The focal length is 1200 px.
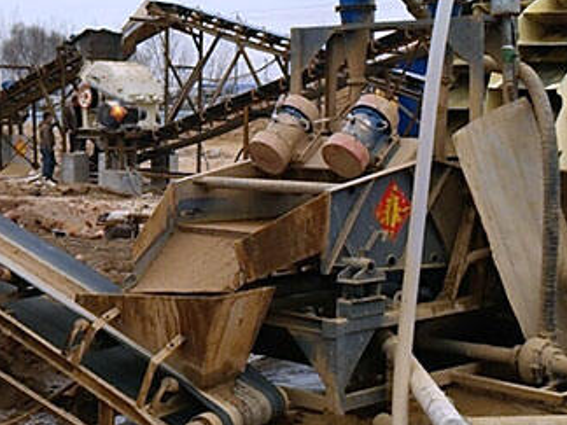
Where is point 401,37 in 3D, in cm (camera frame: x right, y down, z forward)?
(190, -282, 1918)

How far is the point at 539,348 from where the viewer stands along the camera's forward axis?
641cm

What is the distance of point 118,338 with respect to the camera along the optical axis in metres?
5.86

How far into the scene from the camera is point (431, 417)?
520 cm

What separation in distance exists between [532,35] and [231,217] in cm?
319

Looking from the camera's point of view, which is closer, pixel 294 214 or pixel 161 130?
pixel 294 214

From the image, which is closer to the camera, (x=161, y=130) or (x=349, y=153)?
(x=349, y=153)

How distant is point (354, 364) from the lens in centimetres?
599

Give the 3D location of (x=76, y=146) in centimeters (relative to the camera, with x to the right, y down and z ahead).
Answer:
(-400, -129, 2317)

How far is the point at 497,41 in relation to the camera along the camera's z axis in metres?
6.62

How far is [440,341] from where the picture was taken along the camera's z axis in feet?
22.4

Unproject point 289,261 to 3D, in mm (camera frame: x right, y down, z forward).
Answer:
(30, 236, 5802)

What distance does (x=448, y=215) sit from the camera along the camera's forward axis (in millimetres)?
6652

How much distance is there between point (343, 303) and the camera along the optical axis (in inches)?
232

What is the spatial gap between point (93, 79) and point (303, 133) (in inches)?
638

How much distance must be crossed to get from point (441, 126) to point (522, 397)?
1518 mm

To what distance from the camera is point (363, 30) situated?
683cm

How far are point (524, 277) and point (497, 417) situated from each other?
83 cm

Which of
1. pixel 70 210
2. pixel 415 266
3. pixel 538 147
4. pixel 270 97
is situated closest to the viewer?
pixel 415 266

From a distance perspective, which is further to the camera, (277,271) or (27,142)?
(27,142)

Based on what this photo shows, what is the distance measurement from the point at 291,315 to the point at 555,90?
8.49ft

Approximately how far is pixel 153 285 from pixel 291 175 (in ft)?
3.22

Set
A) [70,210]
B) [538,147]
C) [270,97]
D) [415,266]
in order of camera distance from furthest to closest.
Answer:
1. [270,97]
2. [70,210]
3. [538,147]
4. [415,266]
